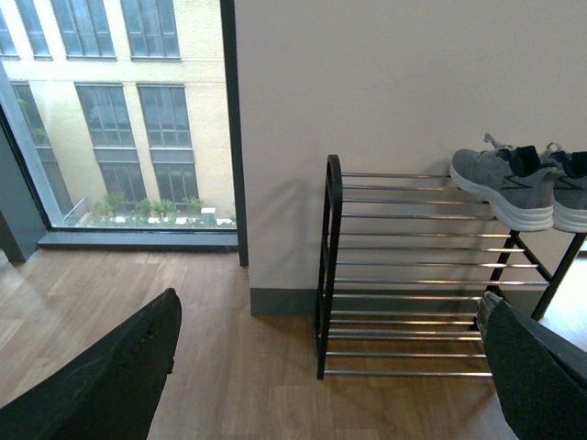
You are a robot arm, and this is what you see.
The shoes at pixel (x=507, y=184) lies at roughly 55 centimetres from the camera.
The point at (x=45, y=239) lies at roughly 135 centimetres from the camera.
The point at (x=479, y=284) lies at roughly 92 centimetres from the camera.
The point at (x=353, y=411) lies at roughly 81 centimetres from the camera.
The point at (x=556, y=199) lies at roughly 52 centimetres from the camera.
The point at (x=419, y=162) lies at roughly 72 centimetres from the camera.
